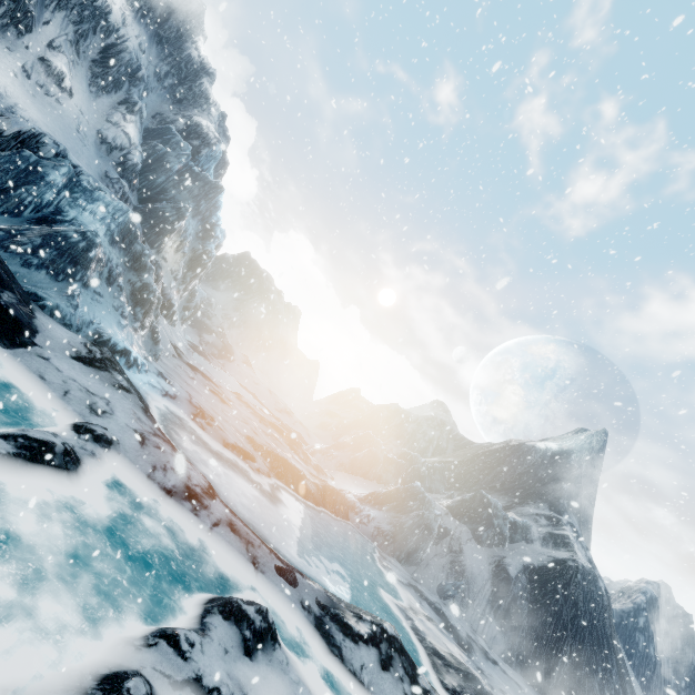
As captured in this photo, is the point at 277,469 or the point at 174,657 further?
the point at 277,469

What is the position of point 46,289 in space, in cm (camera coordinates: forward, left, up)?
(1321, 1118, 216)

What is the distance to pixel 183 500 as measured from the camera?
904 cm

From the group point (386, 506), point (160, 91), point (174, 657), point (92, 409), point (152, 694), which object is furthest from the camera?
point (160, 91)

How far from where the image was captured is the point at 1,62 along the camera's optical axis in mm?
19111

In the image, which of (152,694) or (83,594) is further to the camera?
(83,594)

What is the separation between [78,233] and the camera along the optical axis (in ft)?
47.9

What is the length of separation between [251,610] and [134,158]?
1284 inches

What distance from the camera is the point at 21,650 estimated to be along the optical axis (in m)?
3.98

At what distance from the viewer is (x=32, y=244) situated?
13459 mm

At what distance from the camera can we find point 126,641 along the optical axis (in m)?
4.79

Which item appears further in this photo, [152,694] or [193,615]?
[193,615]

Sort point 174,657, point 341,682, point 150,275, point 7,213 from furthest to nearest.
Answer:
point 150,275, point 7,213, point 341,682, point 174,657

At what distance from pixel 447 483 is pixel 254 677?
1941 inches

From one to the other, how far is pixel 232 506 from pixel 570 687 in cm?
2984

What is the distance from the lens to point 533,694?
23496mm

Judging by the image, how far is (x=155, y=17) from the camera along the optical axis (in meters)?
33.2

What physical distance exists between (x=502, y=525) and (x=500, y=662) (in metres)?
13.2

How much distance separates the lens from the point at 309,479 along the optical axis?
2469 cm

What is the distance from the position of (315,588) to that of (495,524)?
30.5m

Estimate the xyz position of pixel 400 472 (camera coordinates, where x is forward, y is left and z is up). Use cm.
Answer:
(4706, -699, -1654)

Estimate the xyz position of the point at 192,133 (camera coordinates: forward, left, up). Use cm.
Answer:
(3543, 1544, 2131)

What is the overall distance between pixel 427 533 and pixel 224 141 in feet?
173
